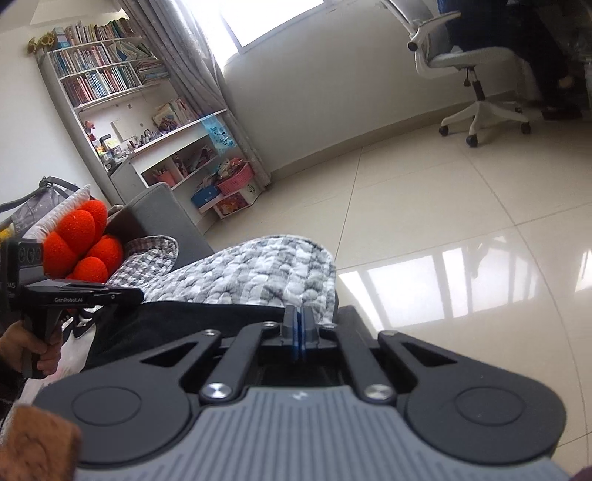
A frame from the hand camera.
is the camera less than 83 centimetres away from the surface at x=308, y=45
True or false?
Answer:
false
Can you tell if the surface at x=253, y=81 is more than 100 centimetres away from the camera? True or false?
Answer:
true
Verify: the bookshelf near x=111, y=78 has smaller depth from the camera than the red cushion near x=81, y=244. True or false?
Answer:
false
